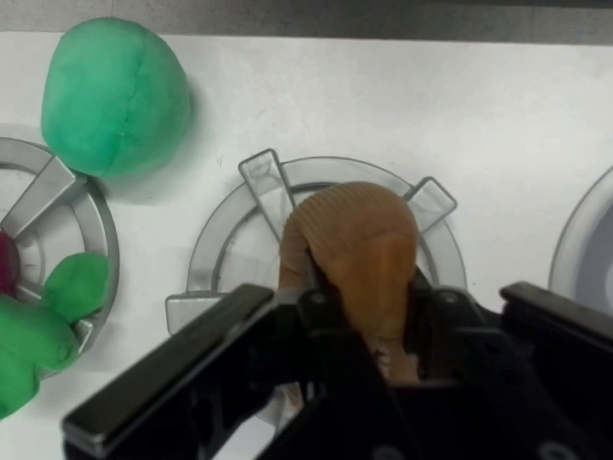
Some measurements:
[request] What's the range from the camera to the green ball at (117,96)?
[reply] About 18.8 centimetres.
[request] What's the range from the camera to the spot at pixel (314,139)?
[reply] About 23.8 centimetres.
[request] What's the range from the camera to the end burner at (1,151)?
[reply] About 24.6 centimetres.
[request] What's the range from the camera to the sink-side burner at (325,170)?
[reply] About 23.3 centimetres.
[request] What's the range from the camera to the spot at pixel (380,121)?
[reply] About 23.6 centimetres.
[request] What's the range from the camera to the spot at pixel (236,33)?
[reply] About 72.2 centimetres.
